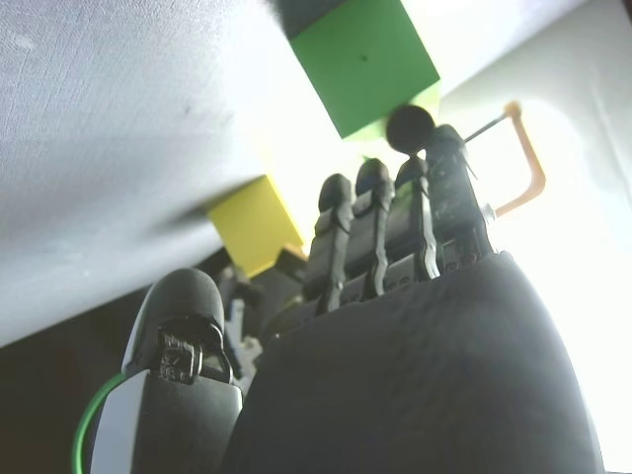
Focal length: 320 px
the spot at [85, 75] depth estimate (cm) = 13.4
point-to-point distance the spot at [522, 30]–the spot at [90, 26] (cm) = 50.0
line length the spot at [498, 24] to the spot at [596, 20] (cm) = 24.7
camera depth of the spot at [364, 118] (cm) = 17.1
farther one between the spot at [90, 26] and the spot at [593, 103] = spot at [593, 103]
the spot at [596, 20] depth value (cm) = 46.0
